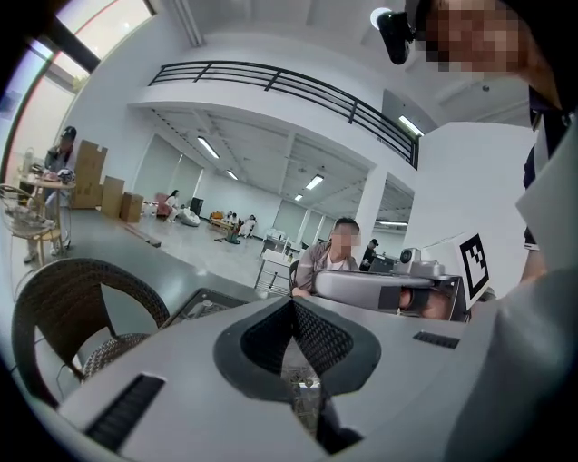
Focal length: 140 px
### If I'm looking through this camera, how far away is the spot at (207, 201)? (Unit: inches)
about 195 inches

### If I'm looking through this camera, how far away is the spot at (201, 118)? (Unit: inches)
about 75 inches

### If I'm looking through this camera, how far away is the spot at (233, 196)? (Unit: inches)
about 198 inches

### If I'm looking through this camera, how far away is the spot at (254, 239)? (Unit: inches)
about 211 inches

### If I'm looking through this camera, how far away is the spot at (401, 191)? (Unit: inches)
about 85 inches

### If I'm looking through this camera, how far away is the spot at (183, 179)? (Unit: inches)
about 171 inches

